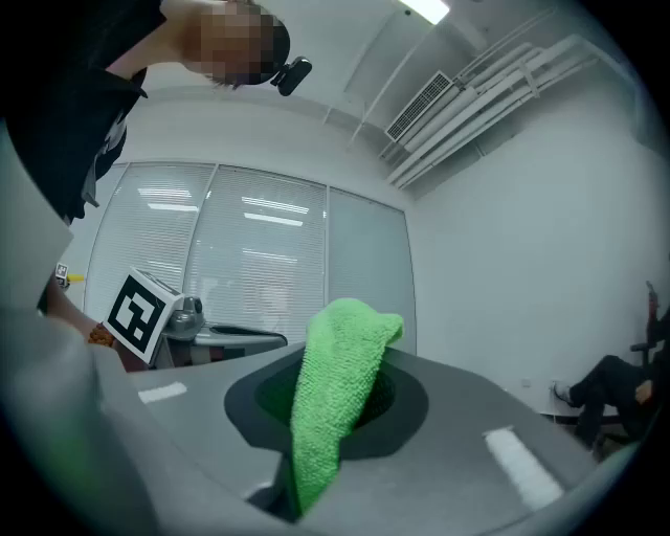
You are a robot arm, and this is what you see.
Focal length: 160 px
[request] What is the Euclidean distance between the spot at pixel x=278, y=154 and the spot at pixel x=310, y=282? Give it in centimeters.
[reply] Approximately 132.7 centimeters.
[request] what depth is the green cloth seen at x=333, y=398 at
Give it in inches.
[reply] 2.7 inches.
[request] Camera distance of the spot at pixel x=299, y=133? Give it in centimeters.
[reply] The depth is 156.6 centimeters.
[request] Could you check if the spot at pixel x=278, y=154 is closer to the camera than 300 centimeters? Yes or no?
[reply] Yes.
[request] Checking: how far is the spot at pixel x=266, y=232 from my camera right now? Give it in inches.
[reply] It's roughly 46.3 inches from the lens.
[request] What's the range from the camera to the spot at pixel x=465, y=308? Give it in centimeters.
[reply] Somewhere near 126.5 centimeters.
